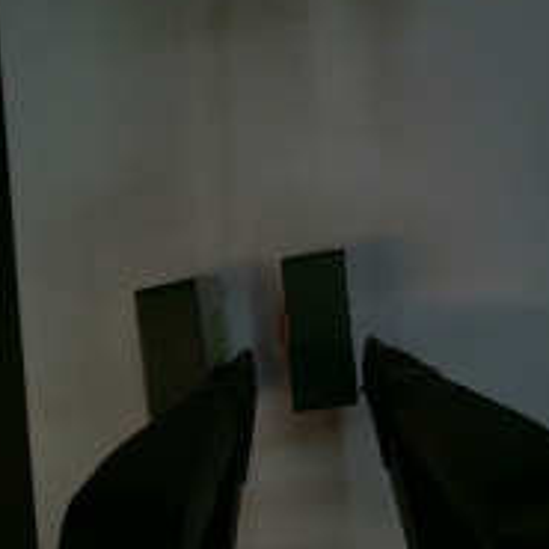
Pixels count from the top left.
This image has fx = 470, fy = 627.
Going straight from the surface at (63,443) to the surface at (194,440) covers 0.124 metres.
Between the surface at (307,538) and the surface at (500,464), the distance is 0.119 metres.
The surface at (173,191) is at a depth of 0.185 metres.
In camera coordinates, the surface at (63,443) has a depth of 0.189 metres.
The depth of the surface at (170,179) is 0.185 metres.
The extra depth of the surface at (307,538) over the surface at (500,464) is 0.103 metres.
